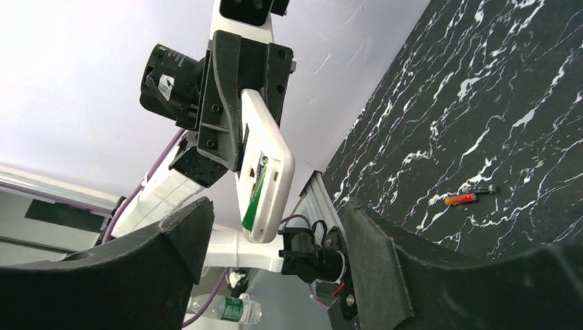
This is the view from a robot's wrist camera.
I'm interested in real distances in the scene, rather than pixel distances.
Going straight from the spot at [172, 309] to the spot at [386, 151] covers 572 mm.
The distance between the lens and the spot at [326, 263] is 564 mm.
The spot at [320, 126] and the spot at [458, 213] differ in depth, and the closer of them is the spot at [458, 213].
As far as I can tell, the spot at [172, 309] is 97 mm from the camera.
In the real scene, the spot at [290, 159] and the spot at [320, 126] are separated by 660 mm, point to point.
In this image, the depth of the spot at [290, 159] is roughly 137 mm.
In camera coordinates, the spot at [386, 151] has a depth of 613 mm.
